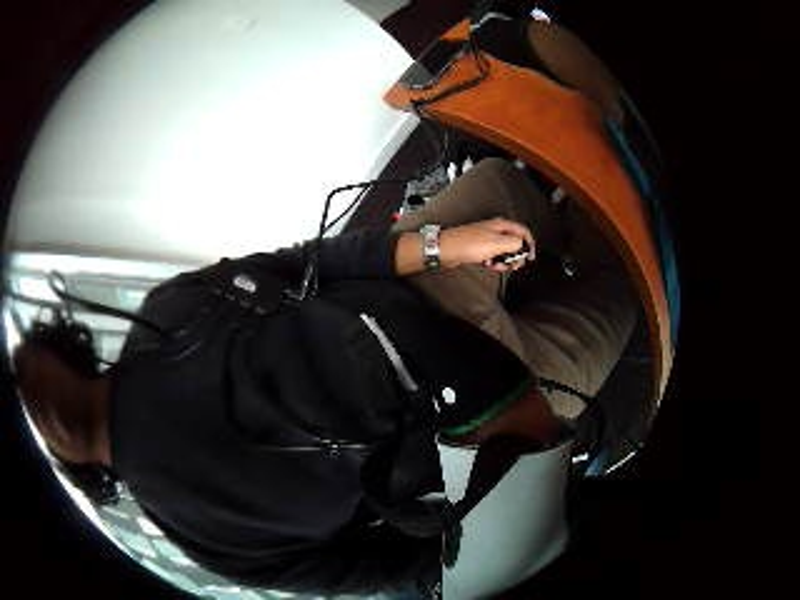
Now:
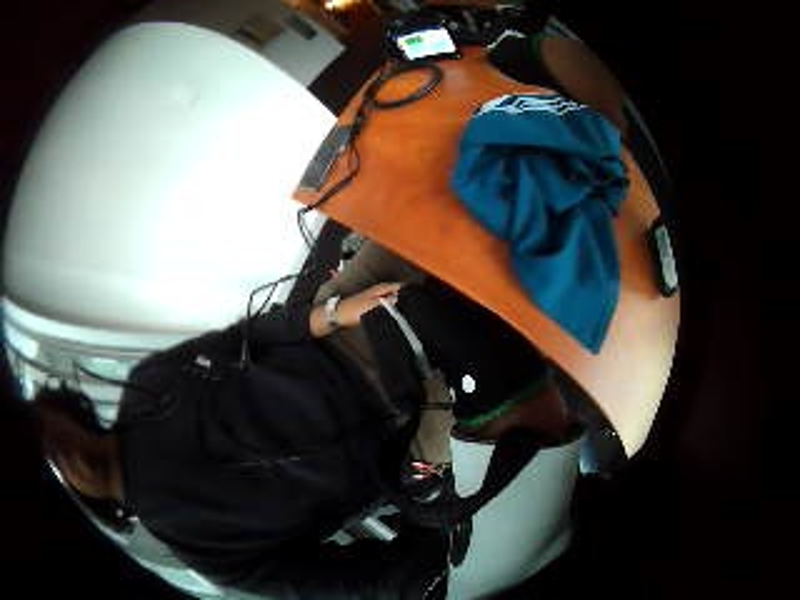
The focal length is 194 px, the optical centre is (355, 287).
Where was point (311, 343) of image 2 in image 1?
[393, 281]
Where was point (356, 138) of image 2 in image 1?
[477, 51]
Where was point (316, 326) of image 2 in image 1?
[405, 258]
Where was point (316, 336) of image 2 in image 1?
[399, 273]
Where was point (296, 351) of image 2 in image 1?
[372, 289]
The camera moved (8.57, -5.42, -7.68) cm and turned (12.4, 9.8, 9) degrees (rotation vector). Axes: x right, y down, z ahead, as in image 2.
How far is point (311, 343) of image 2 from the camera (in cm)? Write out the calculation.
In image 1: (393, 281)
Lens distortion: small
With the camera's turn undone = (393, 281) rotated by (-12.4, -9.8, -9) degrees = (362, 320)
Shift in x = 362 - 311 = 51 px
Pixels from centre = 362 - 355 = 7 px
Depth = (focal length · move right - pixels from centre · move ahead) / shift = (194 · 8.57 - 7 · (-7.68)) / 51 = (1662.58 - (-53.76)) / 51 = 1716.34 / 51 = 33.7 cm
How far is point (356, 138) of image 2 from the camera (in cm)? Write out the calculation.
In image 1: (477, 51)
Lens distortion: too large to triangulate
Depth by eye ≈ 27.2 cm
